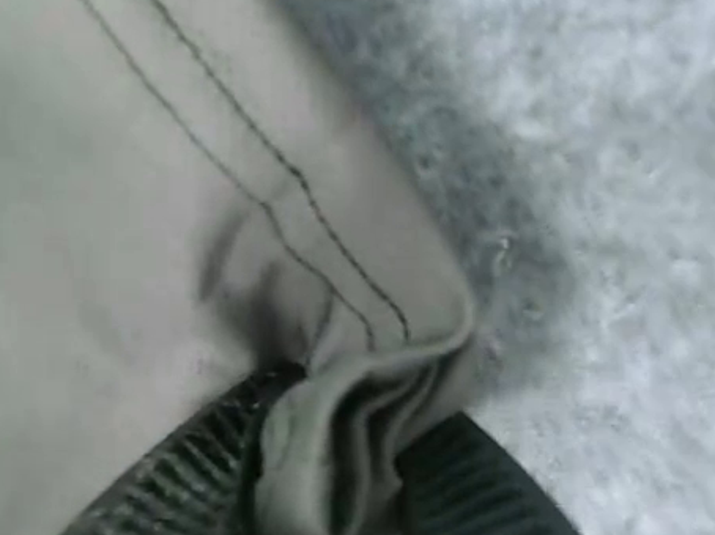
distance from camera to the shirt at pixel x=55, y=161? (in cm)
11.5 centimeters.

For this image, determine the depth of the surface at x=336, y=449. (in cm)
Around 10.6 centimeters.

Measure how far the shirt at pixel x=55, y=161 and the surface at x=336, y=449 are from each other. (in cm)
Straight line: 6.3 centimeters.

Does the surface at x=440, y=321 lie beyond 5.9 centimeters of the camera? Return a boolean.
true

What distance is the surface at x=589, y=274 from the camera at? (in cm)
The camera is 11.3 centimeters from the surface at x=589, y=274.

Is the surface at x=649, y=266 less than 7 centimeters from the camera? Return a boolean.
false

